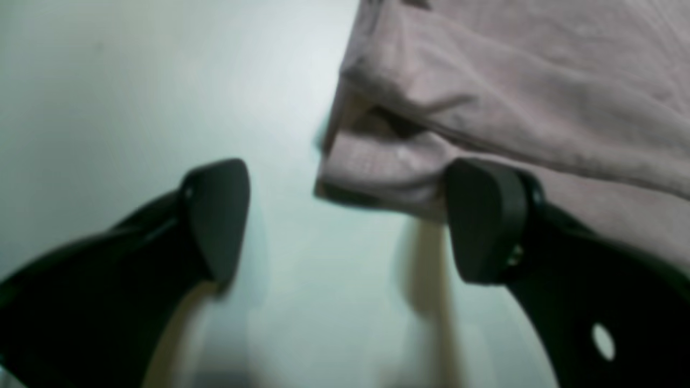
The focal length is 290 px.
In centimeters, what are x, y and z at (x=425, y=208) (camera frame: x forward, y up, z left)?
(12.9, -0.5, -3.3)

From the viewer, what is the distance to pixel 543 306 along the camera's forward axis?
6.7 centimetres

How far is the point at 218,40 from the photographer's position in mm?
117

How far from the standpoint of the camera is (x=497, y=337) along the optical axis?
13.4cm

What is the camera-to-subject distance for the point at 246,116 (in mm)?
118

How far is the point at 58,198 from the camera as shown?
10.4cm

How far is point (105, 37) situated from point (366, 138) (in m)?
0.11

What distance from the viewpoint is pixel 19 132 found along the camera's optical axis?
0.10m

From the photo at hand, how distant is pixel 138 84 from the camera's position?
110 mm

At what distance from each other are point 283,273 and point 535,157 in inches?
4.85

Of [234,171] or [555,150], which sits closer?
[234,171]

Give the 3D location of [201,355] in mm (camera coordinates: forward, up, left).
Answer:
(111, -60, 57)

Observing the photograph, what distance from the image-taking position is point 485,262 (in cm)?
7.3

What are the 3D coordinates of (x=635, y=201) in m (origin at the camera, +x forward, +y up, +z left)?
(0.148, -0.002, -0.146)

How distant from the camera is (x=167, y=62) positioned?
113 millimetres

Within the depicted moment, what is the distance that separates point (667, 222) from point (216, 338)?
227mm

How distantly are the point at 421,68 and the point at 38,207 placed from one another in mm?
150

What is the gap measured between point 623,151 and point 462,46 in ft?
0.33

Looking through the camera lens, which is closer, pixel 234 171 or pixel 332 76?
pixel 234 171

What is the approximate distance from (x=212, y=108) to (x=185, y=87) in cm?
1.2
